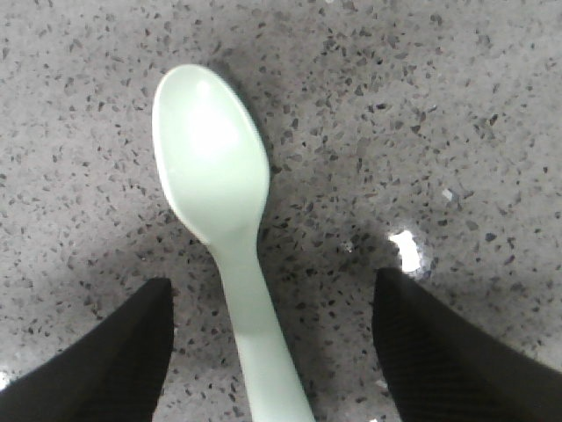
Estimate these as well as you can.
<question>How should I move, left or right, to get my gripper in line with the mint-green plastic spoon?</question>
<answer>Left.</answer>
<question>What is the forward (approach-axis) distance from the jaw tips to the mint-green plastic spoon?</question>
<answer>2.8 cm.</answer>
